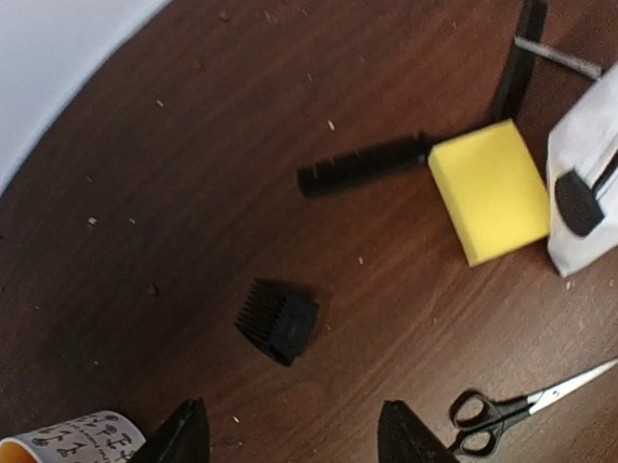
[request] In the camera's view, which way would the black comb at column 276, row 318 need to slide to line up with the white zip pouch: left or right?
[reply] right
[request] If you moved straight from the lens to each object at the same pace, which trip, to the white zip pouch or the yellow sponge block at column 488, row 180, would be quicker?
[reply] the white zip pouch
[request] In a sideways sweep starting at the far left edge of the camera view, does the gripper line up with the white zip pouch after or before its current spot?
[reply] after
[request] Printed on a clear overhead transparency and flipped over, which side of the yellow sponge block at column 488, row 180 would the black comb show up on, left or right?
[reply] right
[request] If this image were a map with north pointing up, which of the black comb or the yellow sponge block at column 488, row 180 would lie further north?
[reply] the yellow sponge block
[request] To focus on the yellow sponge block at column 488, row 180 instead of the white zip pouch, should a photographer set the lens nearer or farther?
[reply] farther
